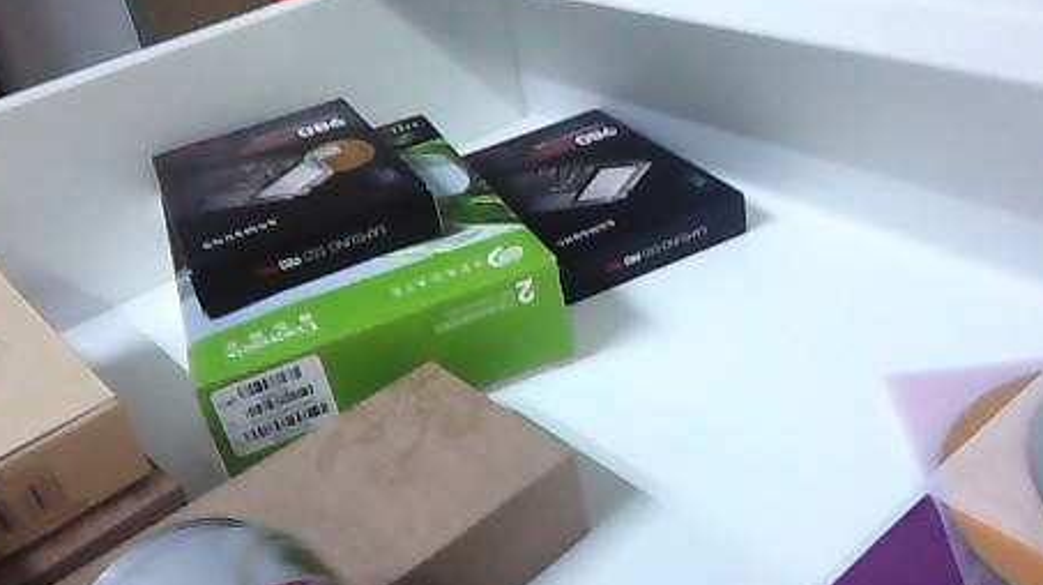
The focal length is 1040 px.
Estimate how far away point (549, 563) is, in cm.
33.1
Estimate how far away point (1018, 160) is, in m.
0.40
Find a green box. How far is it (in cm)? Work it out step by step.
Position in the image: (468, 302)
Edges: (188, 342), (523, 226)
Apparent size = √((523 − 188)² + (342 − 226)²) = 355 px
Actual size ≈ 13.4 cm
Depth = focal length × actual size ÷ apparent size = 1040 × 13.4 ÷ 355 = 39.3 cm
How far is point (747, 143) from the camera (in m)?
0.50
